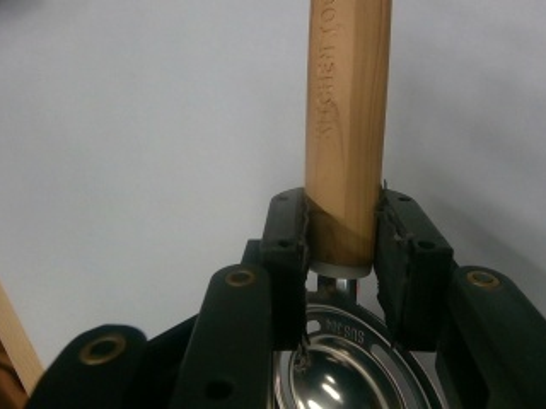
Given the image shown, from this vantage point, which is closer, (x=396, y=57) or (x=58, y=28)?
(x=396, y=57)

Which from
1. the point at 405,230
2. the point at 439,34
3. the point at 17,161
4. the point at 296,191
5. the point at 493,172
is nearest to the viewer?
the point at 405,230

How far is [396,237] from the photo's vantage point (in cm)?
8.2

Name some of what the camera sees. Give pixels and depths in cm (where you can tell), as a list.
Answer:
- wooden handle [347, 128]: 9.1 cm
- steel bowl [343, 365]

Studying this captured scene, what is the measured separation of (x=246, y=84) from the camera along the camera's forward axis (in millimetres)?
206

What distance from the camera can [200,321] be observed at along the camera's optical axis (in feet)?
0.20

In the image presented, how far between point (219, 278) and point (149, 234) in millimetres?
136

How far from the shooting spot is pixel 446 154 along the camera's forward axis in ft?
0.51

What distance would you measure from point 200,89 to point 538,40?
0.17 meters

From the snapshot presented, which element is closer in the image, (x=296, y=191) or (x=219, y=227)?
(x=296, y=191)

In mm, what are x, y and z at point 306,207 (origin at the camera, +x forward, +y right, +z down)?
(101, 9, 1)

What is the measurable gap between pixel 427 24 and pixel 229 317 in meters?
0.18

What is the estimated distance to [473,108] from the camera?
0.16 meters

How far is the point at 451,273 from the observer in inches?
2.86

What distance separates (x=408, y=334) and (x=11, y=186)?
262mm

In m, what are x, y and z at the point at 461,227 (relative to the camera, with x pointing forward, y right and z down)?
(0.144, 0.077, 0.009)

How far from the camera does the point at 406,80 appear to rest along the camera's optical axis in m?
0.17

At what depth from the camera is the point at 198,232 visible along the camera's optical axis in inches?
7.41
